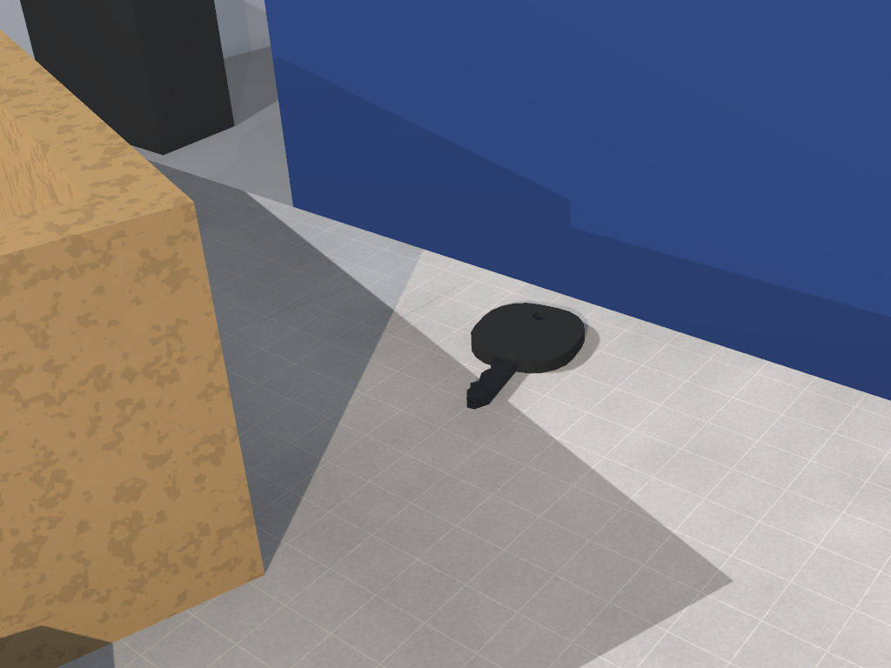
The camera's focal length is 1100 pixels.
Q: Which object, the point at (498, 297) or the point at (89, 280), has more distance to the camera?
A: The point at (498, 297).
Q: Which object, the point at (176, 16) or the key at (521, 345), has more distance to the camera?
A: The point at (176, 16).
Q: Which object, the point at (48, 410) or the point at (49, 55), has more distance to the camera?
A: The point at (49, 55).
